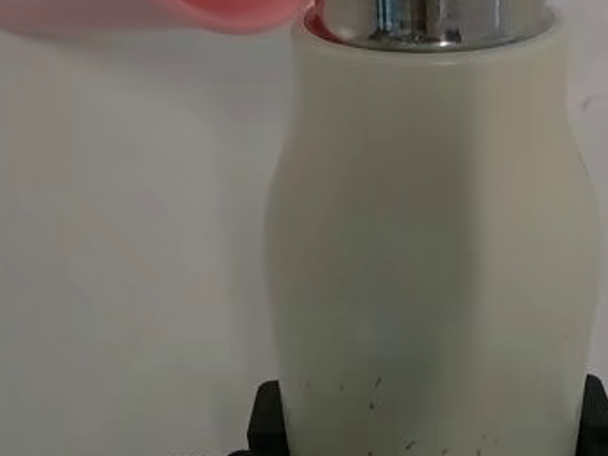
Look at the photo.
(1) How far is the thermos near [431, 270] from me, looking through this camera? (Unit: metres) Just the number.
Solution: 0.113
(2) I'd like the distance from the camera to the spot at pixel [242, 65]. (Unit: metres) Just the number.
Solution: 0.251
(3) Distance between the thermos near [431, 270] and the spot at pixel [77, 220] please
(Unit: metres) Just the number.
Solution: 0.130
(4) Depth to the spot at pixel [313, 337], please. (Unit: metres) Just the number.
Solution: 0.132
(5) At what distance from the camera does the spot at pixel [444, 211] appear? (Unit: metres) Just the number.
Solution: 0.108
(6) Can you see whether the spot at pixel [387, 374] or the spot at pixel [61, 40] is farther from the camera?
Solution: spot at pixel [61, 40]
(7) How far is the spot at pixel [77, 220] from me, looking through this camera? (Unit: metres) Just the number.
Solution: 0.211
